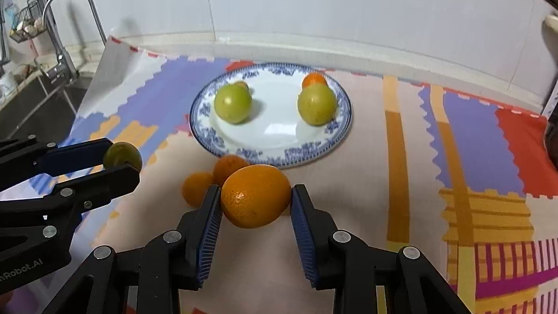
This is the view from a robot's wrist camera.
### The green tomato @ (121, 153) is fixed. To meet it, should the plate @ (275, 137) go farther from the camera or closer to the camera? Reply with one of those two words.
closer

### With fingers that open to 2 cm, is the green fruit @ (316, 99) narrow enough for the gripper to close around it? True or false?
False

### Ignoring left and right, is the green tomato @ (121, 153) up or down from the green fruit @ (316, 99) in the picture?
down

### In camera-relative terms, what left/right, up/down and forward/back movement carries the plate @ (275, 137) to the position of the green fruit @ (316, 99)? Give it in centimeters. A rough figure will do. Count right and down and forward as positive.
(5, -4, -2)

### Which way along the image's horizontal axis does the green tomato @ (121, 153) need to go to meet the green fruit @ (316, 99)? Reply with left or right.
right

